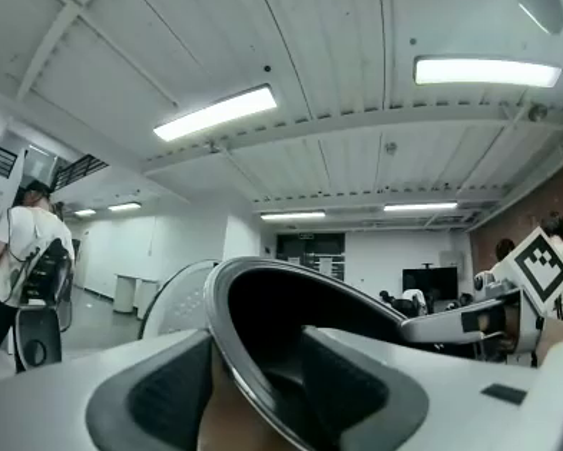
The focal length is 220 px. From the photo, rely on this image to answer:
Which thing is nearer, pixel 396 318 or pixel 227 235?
pixel 396 318

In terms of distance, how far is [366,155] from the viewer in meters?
2.721

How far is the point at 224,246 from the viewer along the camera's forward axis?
347.3 cm

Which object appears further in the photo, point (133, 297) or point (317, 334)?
point (133, 297)

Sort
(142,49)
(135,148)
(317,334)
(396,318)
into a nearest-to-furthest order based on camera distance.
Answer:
(317,334)
(396,318)
(142,49)
(135,148)

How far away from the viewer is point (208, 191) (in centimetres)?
390.2

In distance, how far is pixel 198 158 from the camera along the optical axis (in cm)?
255.0

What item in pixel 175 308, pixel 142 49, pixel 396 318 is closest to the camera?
pixel 396 318

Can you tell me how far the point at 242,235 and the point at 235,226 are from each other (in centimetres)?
27.1

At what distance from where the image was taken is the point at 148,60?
1362 millimetres

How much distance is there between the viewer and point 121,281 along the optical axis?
11.304 feet

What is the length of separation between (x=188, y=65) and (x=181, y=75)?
134 mm

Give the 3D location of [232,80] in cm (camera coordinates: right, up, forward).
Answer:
(-40.4, 129.0, 167.7)

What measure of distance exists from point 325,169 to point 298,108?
1.255 meters

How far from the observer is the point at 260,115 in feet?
6.906

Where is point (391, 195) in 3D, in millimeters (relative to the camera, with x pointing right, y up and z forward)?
(1936, 522, 3634)

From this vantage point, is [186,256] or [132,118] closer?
[132,118]

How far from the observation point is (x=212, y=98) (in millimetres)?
1855

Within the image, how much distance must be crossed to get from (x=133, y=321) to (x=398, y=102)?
481.1 centimetres

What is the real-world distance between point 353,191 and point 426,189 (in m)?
1.293

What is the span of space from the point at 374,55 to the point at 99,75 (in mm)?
2433

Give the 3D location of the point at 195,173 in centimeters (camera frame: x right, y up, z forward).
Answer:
(-139.2, 85.4, 330.6)

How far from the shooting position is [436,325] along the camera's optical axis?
6.09 inches
